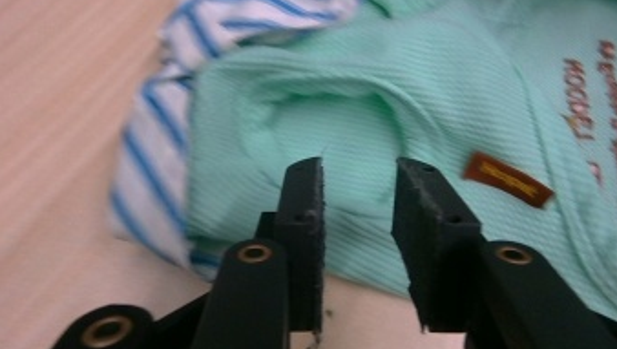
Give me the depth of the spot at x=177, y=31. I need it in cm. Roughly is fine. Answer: 13
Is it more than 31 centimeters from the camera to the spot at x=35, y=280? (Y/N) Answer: N
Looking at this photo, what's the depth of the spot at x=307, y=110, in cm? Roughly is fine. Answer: 14
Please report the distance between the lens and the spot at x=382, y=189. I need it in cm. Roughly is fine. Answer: 14
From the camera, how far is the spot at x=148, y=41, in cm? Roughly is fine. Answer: 17
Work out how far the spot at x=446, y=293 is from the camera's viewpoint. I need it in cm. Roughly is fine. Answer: 7
